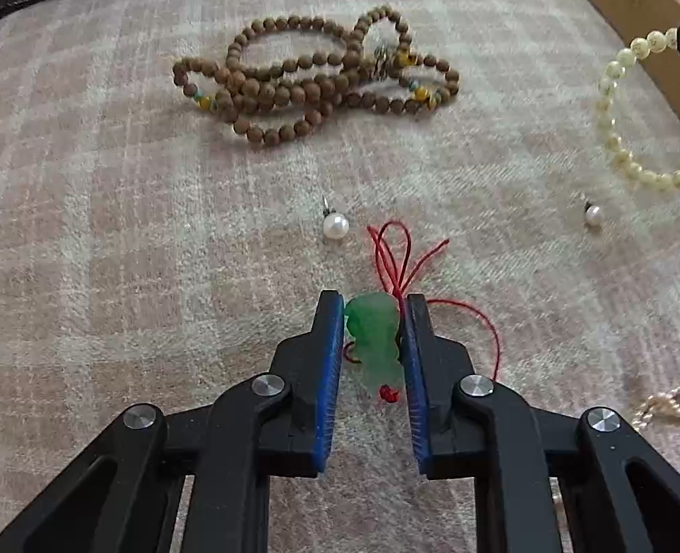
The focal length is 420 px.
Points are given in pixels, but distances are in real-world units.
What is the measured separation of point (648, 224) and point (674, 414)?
9.0 centimetres

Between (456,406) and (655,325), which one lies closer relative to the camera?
(456,406)

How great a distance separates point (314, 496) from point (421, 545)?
1.49 inches

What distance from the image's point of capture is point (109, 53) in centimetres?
17.2

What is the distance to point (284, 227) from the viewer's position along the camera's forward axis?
0.482 ft

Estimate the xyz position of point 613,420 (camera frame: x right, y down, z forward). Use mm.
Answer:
(51, 31, 65)

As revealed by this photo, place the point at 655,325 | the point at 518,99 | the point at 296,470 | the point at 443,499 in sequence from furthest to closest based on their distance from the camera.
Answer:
the point at 518,99 → the point at 655,325 → the point at 443,499 → the point at 296,470

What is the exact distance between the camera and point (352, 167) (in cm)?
15.7

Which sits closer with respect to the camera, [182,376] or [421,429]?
[421,429]

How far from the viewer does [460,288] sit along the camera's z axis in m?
0.14

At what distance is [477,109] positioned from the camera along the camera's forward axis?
0.567 ft

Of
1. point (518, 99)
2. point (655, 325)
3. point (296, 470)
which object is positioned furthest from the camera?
point (518, 99)

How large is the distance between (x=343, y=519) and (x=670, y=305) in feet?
0.52

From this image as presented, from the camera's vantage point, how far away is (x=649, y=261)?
0.494 ft

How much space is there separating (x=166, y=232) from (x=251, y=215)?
0.105ft

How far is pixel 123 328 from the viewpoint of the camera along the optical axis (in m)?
0.13

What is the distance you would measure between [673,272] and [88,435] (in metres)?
0.24

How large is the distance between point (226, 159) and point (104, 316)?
76 millimetres

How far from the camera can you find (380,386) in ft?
0.42

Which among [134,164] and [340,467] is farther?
[134,164]

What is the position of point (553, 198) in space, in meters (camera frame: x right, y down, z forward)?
(0.090, -0.031, 0.159)

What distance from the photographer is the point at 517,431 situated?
0.222ft

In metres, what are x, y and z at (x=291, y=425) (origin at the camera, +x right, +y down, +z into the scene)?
(-0.010, 0.029, 0.077)
